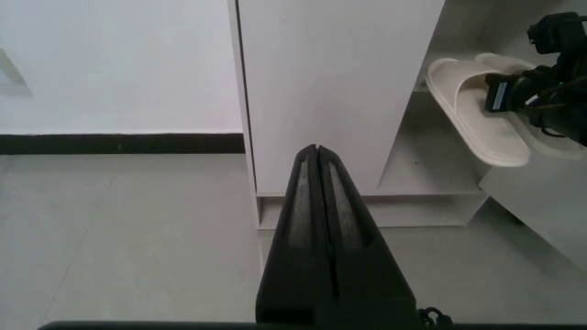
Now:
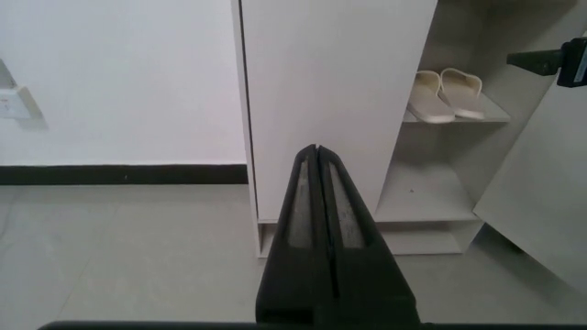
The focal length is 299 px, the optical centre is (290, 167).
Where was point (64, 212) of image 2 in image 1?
[58, 183]
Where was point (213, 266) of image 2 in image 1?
[211, 238]
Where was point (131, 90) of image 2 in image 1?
[118, 54]
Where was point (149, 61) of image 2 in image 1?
[136, 22]
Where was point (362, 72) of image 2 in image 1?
[370, 37]
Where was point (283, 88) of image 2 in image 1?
[282, 54]
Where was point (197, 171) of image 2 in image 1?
[193, 141]
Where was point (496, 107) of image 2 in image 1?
hidden
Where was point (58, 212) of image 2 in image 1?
[52, 183]
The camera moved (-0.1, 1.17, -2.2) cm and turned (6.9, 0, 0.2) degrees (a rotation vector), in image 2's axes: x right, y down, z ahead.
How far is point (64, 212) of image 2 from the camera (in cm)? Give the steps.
Same point in image 1: (58, 183)
Lens distortion: small
Without the rotation = (58, 183) rotated by (-6.9, 0, -0.2) degrees = (55, 220)
Parallax in x = 55 − 64 = -9 px, too small to triangulate
Estimated depth ≈ 59.7 cm
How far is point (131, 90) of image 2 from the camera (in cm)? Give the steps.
Same point in image 1: (118, 54)
Lens distortion: small
Without the rotation = (118, 54) rotated by (-6.9, 0, -0.2) degrees = (124, 94)
Parallax in x = 124 − 131 = -7 px, too small to triangulate
Estimated depth ≈ 53.0 cm
